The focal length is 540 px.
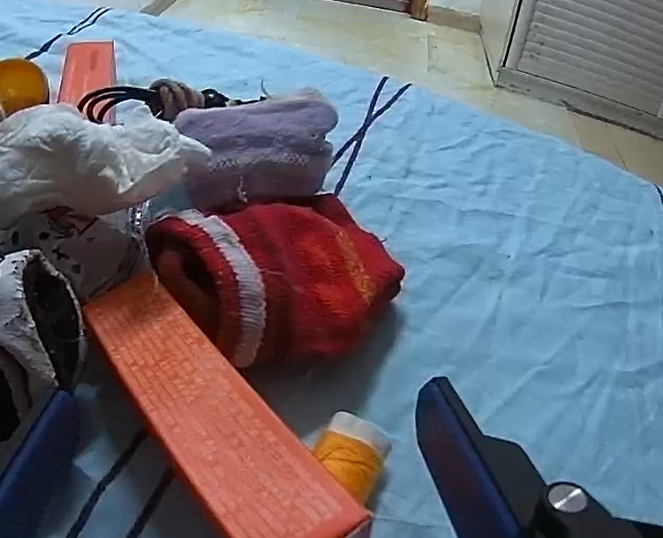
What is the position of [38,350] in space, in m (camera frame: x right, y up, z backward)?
(-0.065, -0.019, -0.108)

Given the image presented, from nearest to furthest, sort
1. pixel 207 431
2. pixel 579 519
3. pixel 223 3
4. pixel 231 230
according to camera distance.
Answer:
1. pixel 579 519
2. pixel 207 431
3. pixel 231 230
4. pixel 223 3

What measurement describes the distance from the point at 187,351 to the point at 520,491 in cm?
7.9

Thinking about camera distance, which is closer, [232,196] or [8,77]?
[232,196]

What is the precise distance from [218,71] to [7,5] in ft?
0.71

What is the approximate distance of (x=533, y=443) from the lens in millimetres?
153

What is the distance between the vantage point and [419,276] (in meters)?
0.19

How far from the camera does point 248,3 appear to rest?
228.7cm

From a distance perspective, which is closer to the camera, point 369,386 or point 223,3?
point 369,386

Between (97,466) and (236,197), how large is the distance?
9.5 centimetres

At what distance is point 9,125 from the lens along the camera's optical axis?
13.6 centimetres

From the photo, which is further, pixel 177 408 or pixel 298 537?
pixel 177 408

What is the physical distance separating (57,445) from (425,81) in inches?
79.55

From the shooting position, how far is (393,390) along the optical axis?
0.16 meters

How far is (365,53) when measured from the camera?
6.678 feet

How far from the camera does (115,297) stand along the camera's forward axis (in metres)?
0.14

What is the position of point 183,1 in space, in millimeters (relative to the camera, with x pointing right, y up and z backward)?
(-652, 1249, -2235)

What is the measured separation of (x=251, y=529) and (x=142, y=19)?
1.074 ft

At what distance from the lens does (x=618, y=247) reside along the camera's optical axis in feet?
0.73

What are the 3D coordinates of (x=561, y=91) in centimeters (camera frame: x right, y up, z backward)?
(93.8, 68.5, -194.3)

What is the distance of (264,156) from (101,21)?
0.731 ft

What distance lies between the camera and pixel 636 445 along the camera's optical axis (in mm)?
155

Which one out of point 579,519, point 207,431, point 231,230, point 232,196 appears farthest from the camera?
point 232,196
